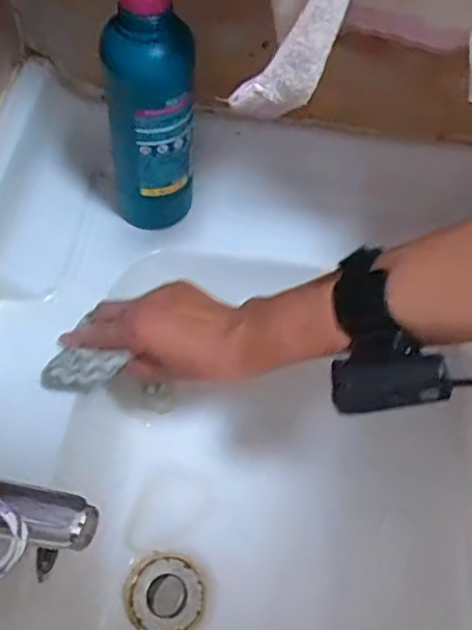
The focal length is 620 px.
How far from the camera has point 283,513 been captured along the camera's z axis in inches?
22.48

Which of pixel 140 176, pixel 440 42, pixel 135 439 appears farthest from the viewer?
pixel 135 439

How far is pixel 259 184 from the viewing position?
0.589m

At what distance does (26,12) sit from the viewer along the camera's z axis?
0.528 metres

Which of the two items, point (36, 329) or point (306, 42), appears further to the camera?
point (36, 329)

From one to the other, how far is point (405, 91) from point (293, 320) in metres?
0.266

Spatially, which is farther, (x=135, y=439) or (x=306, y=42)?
(x=135, y=439)

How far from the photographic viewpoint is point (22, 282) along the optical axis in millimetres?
515

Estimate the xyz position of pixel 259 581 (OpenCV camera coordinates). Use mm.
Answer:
(21, 236, 550)

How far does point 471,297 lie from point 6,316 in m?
0.358

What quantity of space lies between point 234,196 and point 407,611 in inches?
15.74

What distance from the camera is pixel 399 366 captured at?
39.1cm

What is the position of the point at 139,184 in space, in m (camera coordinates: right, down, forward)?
(-0.080, -0.108, 0.511)

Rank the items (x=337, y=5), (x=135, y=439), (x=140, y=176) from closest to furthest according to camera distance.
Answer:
(x=337, y=5)
(x=140, y=176)
(x=135, y=439)

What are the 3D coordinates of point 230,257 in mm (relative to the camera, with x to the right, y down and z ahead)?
(-5, -53, 570)

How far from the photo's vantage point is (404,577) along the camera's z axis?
0.551m

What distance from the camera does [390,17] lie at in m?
0.375

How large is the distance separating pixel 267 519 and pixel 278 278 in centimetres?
22.0

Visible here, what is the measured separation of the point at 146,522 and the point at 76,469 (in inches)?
3.08

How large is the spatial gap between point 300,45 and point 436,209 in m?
0.286

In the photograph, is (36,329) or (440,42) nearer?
(440,42)

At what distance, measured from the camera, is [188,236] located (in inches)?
22.37

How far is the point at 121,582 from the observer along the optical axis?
1.720 feet
